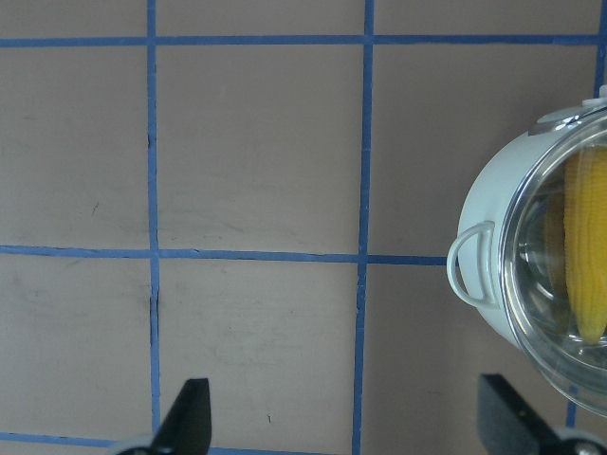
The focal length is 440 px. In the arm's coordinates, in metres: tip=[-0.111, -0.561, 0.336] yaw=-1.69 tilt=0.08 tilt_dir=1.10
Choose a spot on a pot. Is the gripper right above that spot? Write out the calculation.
Pot: pixel (484, 198)
Going straight down, the gripper lands at: (340, 257)
Error right in the image ≈ 0.130 m
Error up in the image ≈ 0.065 m
Image right, in the arm's axes = (cos(yaw), sin(yaw)) = (cos(-1.69), sin(-1.69)) = (-0.119, -0.993)
Image up, in the arm's axes = (-sin(yaw), cos(yaw)) = (0.993, -0.119)
Move = error right · image right + error up · image up = 0.130 · (-0.119, -0.993) + 0.065 · (0.993, -0.119) = (0.049, -0.137) m
New position = tip + move = (-0.111, -0.561) + (0.049, -0.137) = (-0.062, -0.698) m
Length of the move = √(0.049² + (-0.137)²) = 0.145 m
Lined up (within 0.02 m)? 0.145 ≥ 0.02, so no
